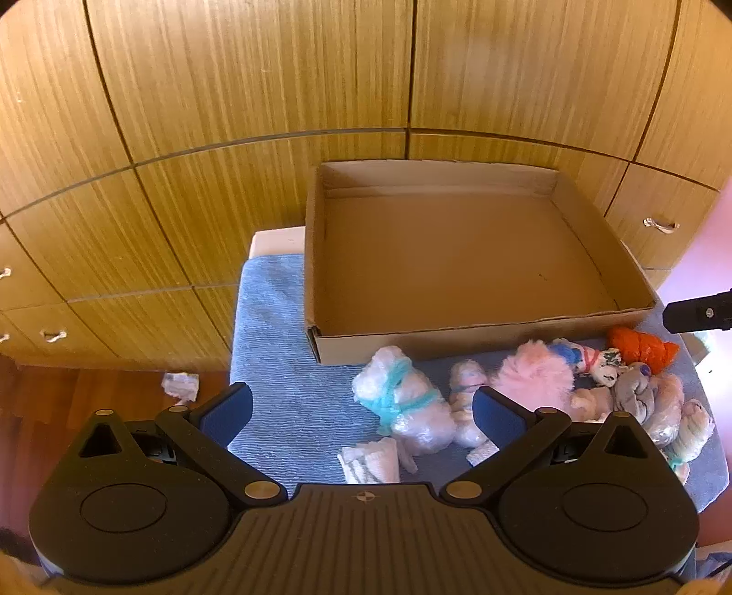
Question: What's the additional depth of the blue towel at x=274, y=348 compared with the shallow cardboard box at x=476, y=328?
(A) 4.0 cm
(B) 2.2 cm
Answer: A

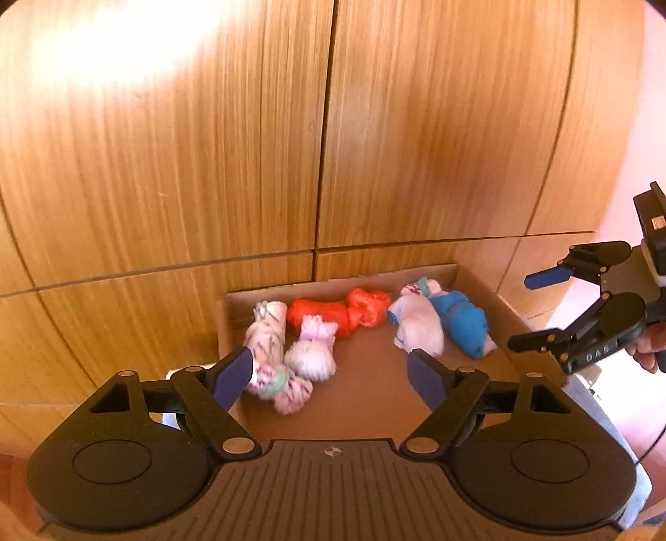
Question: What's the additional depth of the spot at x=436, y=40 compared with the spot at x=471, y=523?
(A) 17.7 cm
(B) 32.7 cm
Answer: A

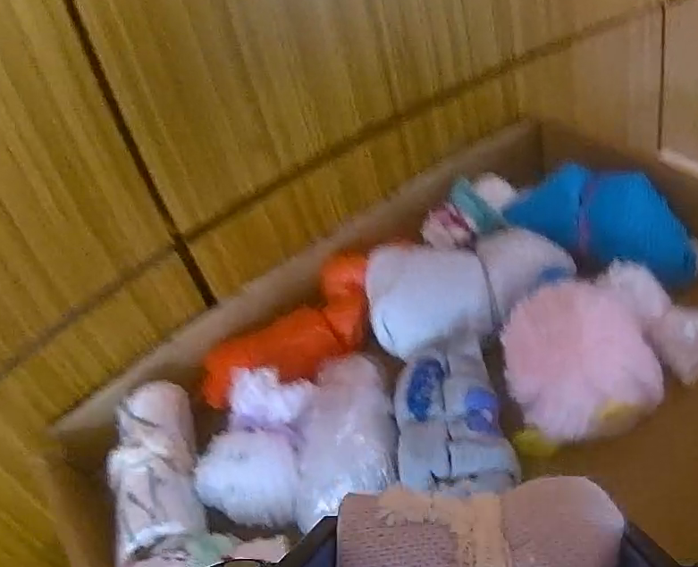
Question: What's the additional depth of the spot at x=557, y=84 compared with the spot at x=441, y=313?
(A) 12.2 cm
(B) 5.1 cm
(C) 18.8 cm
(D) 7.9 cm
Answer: D

